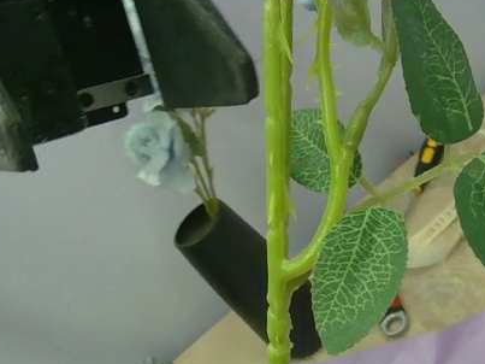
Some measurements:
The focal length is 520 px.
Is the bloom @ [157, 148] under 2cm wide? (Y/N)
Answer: N.
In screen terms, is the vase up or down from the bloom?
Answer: down
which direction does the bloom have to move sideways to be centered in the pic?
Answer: right
